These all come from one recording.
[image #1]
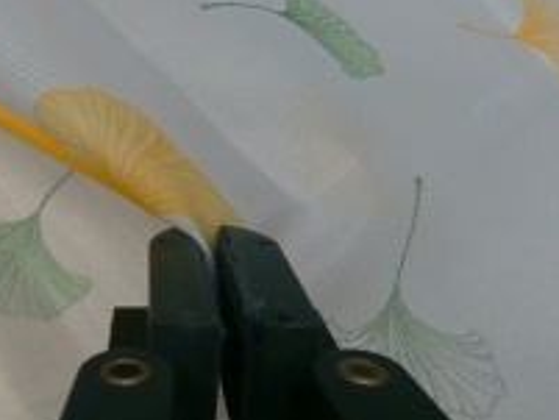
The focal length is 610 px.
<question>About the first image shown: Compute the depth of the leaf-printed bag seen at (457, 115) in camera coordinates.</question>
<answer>It's 247 millimeters away.</answer>
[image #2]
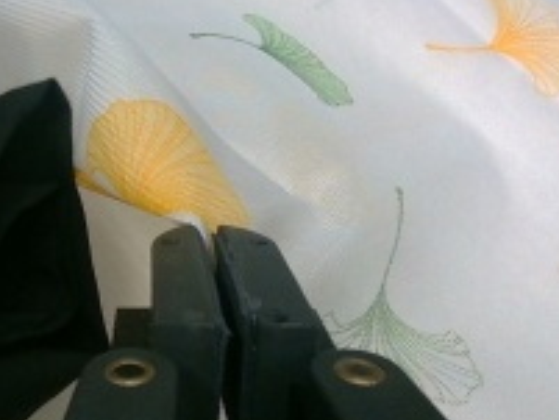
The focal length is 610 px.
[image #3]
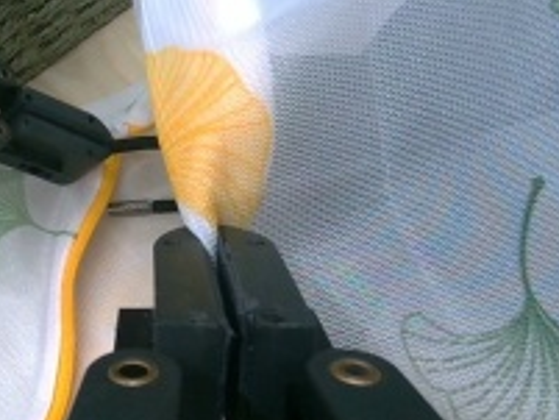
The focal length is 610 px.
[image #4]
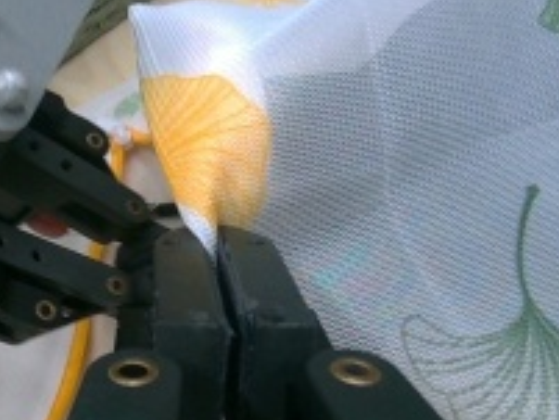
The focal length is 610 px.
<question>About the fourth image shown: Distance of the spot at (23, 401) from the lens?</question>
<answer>The depth is 210 millimeters.</answer>
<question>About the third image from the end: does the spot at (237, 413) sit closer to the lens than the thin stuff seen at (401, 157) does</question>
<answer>Yes.</answer>
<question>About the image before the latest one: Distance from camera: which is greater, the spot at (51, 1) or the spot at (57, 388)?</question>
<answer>The spot at (51, 1) is farther.</answer>
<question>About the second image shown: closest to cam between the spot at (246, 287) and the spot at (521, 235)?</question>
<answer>The spot at (246, 287) is the nearer one.</answer>
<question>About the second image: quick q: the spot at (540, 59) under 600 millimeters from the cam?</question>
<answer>Yes.</answer>
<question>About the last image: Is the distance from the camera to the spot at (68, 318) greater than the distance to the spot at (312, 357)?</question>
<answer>Yes.</answer>
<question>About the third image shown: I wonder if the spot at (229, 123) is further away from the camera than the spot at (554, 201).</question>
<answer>No.</answer>
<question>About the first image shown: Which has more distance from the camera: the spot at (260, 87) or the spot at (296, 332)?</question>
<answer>The spot at (260, 87) is further.</answer>
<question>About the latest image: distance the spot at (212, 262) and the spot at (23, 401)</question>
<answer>149 millimeters or so.</answer>
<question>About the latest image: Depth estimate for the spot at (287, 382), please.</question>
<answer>About 79 millimeters from the camera.</answer>
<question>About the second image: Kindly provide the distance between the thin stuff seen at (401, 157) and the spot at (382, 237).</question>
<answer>It comes to 34 millimeters.</answer>
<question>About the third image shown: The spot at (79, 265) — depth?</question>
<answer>The depth is 233 millimeters.</answer>
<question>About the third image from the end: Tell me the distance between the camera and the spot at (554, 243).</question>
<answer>Around 241 millimeters.</answer>
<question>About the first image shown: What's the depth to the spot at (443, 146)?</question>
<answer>The depth is 239 millimeters.</answer>
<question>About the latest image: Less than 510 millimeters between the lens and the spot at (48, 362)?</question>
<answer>Yes.</answer>
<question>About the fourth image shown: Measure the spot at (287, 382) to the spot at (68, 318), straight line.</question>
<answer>I get 92 millimeters.</answer>
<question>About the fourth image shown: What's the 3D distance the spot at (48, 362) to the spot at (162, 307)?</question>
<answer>Around 162 millimeters.</answer>
